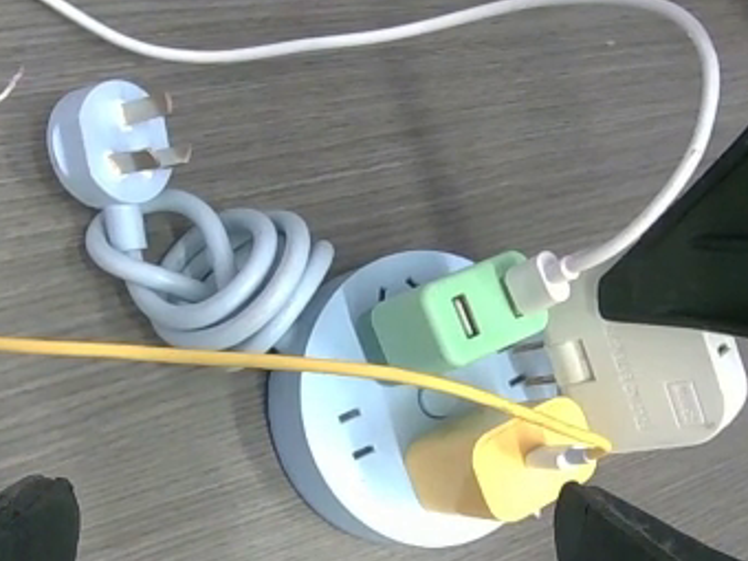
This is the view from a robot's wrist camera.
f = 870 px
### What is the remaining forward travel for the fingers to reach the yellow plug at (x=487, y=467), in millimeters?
59 mm forward.

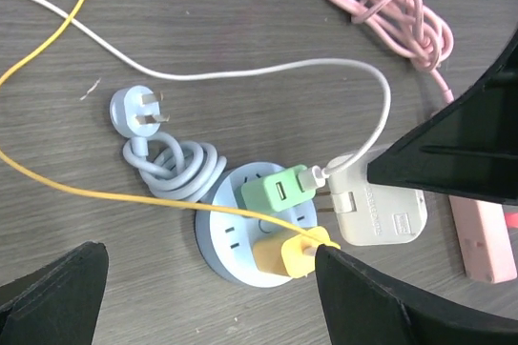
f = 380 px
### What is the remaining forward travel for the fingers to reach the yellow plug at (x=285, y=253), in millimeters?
56 mm forward.

